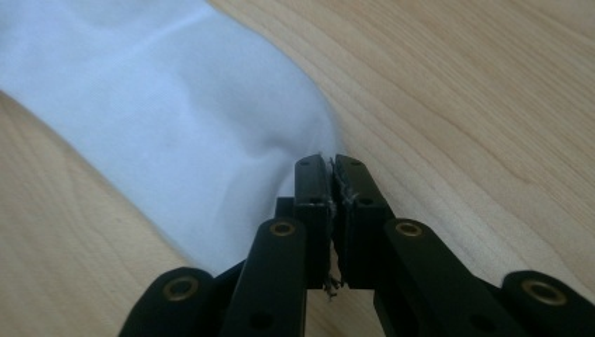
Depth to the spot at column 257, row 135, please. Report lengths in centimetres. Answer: Its depth is about 11.2 centimetres.
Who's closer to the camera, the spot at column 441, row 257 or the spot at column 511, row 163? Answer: Pretty sure it's the spot at column 441, row 257.
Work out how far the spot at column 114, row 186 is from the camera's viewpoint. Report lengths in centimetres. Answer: Depth: 12.3 centimetres.
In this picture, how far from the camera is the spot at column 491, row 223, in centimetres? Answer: I'd estimate 12.9 centimetres.
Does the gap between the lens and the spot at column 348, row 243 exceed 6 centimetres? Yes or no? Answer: yes
